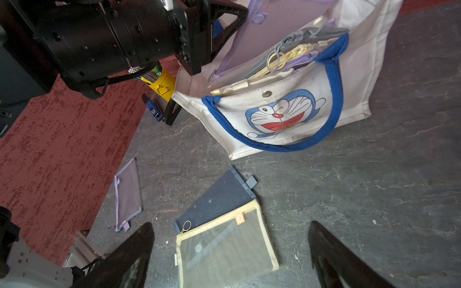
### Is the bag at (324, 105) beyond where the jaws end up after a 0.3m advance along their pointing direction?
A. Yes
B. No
B. No

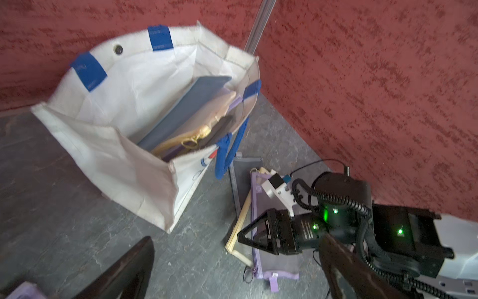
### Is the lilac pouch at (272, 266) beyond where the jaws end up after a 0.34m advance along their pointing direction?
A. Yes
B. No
B. No

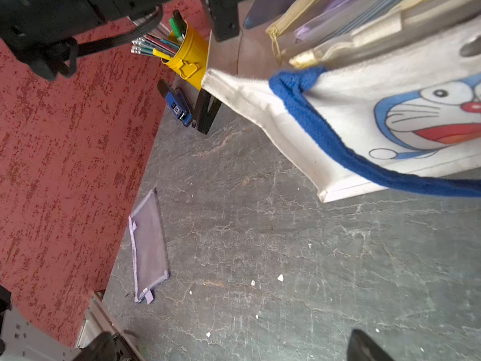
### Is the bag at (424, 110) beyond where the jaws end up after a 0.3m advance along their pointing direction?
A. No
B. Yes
A. No

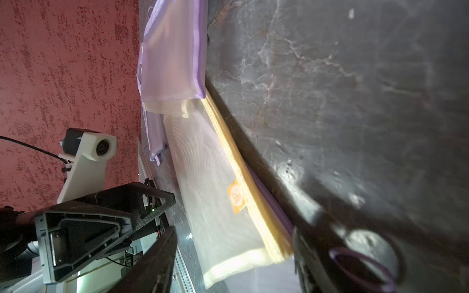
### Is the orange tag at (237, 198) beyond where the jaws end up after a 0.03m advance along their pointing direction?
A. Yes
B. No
A. Yes

